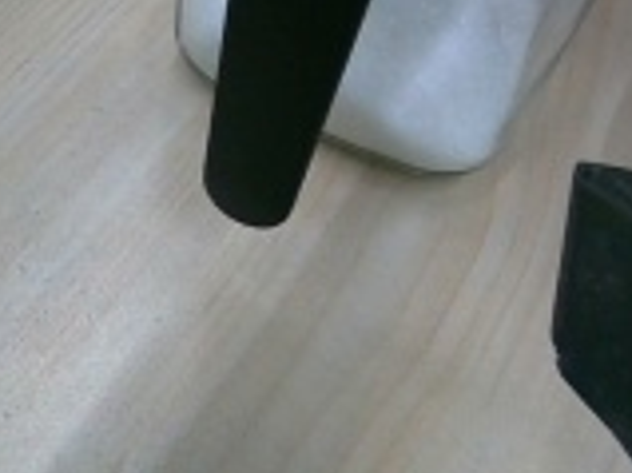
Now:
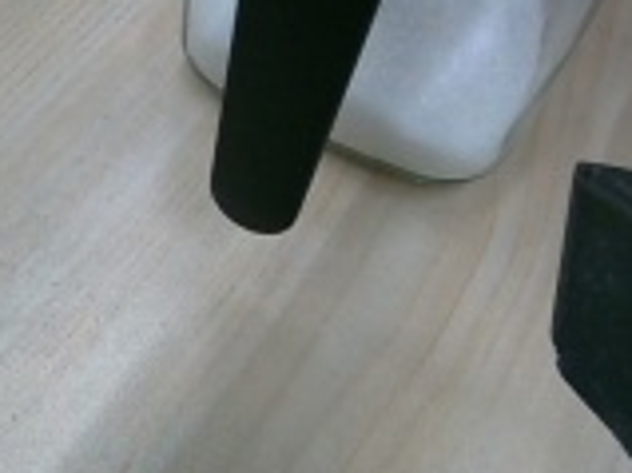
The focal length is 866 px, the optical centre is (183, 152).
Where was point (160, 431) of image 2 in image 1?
[154, 427]
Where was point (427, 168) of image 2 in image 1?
[423, 161]
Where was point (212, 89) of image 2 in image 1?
[205, 81]
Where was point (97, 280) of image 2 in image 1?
[90, 275]
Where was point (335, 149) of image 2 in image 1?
[330, 141]
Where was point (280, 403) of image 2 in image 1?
[275, 399]
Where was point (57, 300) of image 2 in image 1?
[50, 295]
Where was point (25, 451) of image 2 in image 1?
[17, 448]
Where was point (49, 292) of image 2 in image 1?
[41, 287]
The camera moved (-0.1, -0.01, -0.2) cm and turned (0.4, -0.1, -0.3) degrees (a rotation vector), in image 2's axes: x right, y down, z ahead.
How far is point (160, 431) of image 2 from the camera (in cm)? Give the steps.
Same point in image 1: (154, 427)
Lens distortion: small
Without the rotation = (154, 427) rotated by (-0.4, 0.1, 0.3) degrees = (154, 434)
Shift in x = 154 − 160 = -6 px, too small to triangulate
Depth by eye ≈ 14.3 cm
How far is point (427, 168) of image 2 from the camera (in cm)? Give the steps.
Same point in image 1: (423, 161)
Lens distortion: small
Without the rotation = (423, 161) rotated by (-0.4, 0.1, 0.3) degrees = (425, 168)
Shift in x = 425 − 427 = -2 px, too small to triangulate
Depth by eye ≈ 17.1 cm
